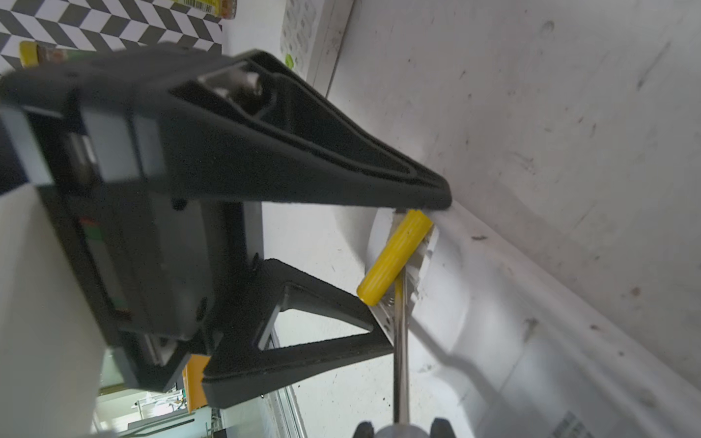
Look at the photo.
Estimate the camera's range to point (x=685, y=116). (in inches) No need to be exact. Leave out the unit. 2
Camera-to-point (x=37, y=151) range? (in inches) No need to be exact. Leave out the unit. 3
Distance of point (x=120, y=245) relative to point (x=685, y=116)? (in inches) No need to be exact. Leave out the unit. 5
